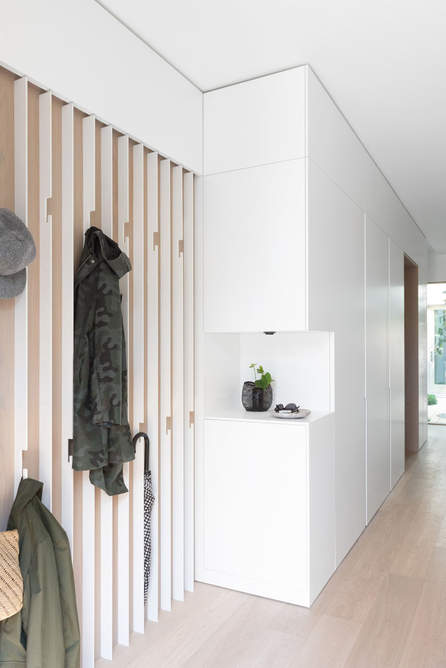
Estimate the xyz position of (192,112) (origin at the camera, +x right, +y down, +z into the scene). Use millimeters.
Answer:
(-163, -1191, 2795)

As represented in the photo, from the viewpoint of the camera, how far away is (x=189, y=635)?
90.8 inches

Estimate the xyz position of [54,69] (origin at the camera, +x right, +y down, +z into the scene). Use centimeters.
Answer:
(-61, -96, 188)

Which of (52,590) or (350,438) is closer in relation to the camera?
(52,590)

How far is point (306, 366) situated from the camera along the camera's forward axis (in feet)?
9.98

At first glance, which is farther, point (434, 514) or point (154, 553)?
point (434, 514)

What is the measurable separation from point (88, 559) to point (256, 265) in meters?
1.58

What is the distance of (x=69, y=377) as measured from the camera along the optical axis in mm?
2016

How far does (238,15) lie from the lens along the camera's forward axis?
2227mm

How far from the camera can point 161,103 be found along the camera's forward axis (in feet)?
8.25

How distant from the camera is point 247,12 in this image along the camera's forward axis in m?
2.21

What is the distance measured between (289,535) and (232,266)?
1409mm

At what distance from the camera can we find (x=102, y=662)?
214 centimetres

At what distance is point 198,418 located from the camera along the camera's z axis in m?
2.85

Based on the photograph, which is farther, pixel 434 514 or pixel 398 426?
pixel 398 426

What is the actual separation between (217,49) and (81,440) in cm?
190

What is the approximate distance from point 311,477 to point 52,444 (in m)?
1.30

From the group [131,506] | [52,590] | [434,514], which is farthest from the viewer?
[434,514]

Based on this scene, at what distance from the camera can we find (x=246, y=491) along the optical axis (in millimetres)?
2732

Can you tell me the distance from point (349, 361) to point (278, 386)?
1.65ft

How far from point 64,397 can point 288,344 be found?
4.90 feet

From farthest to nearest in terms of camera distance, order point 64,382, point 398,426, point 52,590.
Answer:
point 398,426
point 64,382
point 52,590

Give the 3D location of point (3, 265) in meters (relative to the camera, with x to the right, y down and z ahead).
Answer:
(-0.68, -0.21, 1.61)
